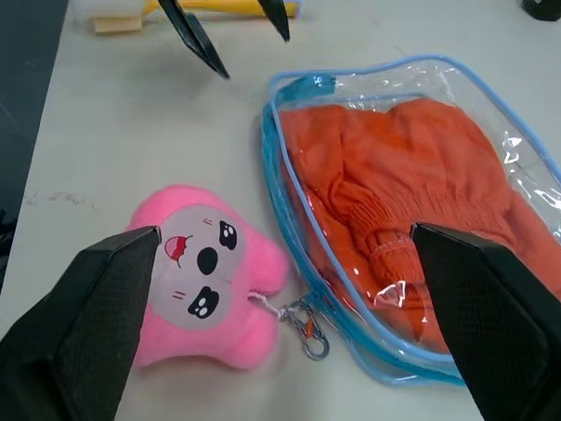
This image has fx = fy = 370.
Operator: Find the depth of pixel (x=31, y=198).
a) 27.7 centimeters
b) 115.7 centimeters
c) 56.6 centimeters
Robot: a
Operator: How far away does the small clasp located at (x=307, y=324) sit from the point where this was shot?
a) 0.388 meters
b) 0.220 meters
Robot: b
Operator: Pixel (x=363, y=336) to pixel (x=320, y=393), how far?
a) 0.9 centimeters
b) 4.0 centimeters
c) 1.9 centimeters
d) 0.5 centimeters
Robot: b
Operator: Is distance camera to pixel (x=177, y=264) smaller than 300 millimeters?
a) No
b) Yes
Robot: b
